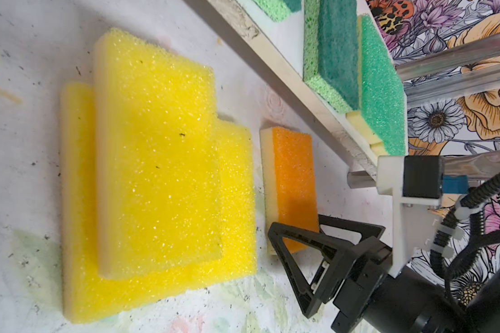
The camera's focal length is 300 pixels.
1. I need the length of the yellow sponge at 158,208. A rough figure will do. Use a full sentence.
A ruler laid along the yellow sponge at 158,208 would read about 11 centimeters.
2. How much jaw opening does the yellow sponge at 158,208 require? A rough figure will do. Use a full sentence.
The true width of the yellow sponge at 158,208 is 6 centimeters.
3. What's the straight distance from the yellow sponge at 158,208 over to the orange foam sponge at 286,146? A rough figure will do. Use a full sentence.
In the real scene, the yellow sponge at 158,208 and the orange foam sponge at 286,146 are separated by 17 centimeters, point to point.
